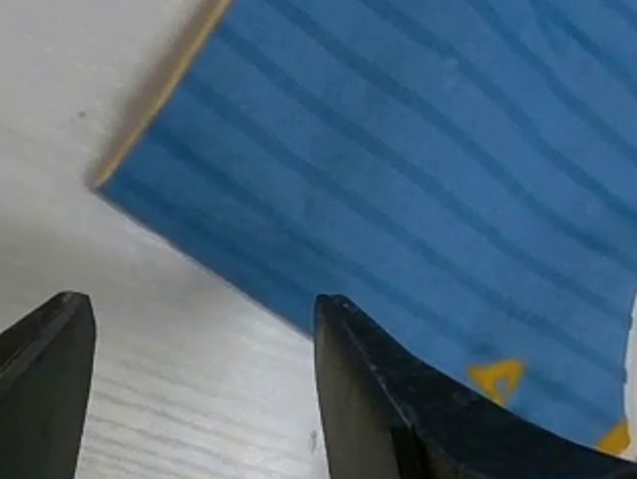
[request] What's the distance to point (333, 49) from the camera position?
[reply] I'd estimate 161mm.
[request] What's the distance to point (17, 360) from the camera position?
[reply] I'd estimate 103mm.
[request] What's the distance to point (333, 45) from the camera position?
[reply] I'd estimate 161mm.
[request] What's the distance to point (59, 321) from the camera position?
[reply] I'd estimate 122mm.
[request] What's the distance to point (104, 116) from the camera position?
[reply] I'd estimate 156mm.
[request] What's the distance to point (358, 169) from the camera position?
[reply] I'd estimate 170mm.
